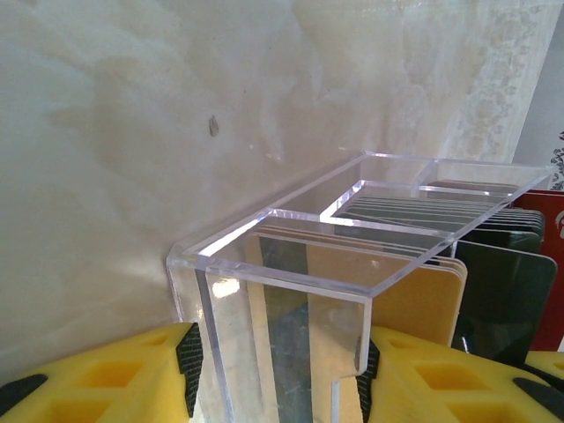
[request] For alignment with the red credit card, what lateral step should the arm take? Answer in millimetres. Tell me briefly.
[reply] 88 millimetres right or so.
[request] How far past the fingertips, in the pointing direction, is the red credit card? Answer in millimetres. Tell me briefly.
[reply] 34 millimetres more.
